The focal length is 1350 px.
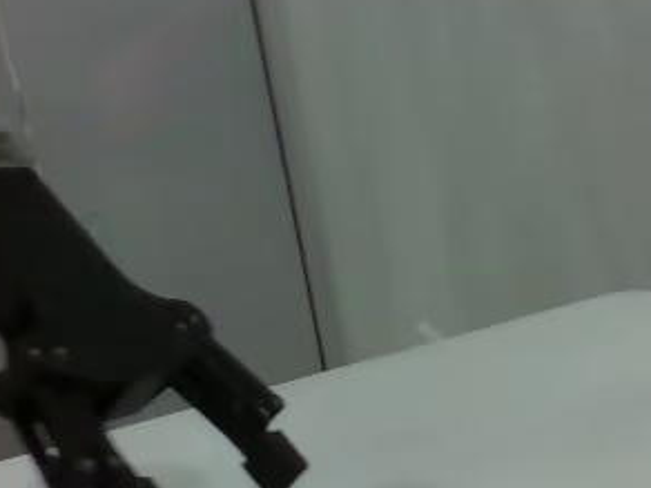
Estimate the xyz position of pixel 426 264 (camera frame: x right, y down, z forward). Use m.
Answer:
(0.124, 0.024, 1.649)

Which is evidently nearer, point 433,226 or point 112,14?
point 433,226

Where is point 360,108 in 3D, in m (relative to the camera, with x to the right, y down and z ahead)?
(0.045, -0.174, 1.741)

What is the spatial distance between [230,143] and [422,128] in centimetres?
62.9

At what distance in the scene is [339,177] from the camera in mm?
1893

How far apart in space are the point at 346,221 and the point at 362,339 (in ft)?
0.605

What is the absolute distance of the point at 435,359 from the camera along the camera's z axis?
2.716 feet

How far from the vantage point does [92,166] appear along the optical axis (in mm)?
2114

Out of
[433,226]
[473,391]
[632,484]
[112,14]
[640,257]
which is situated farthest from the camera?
[112,14]

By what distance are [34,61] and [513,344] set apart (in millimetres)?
1394

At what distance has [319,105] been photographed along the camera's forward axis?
1.903 metres

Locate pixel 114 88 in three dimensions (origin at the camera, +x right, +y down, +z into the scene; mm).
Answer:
(-320, -237, 2091)

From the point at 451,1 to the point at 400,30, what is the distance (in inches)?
6.26

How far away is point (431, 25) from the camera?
146.3cm

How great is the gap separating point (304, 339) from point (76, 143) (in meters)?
0.479

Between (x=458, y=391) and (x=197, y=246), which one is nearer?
(x=458, y=391)

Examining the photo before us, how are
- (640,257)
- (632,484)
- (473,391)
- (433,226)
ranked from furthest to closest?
1. (433,226)
2. (640,257)
3. (473,391)
4. (632,484)

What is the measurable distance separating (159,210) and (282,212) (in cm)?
19.3

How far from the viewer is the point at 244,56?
2.100m

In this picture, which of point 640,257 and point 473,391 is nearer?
point 473,391

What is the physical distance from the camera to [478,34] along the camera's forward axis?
4.434ft

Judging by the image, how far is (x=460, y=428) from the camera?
0.724 m

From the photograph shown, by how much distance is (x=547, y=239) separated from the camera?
131.6 centimetres
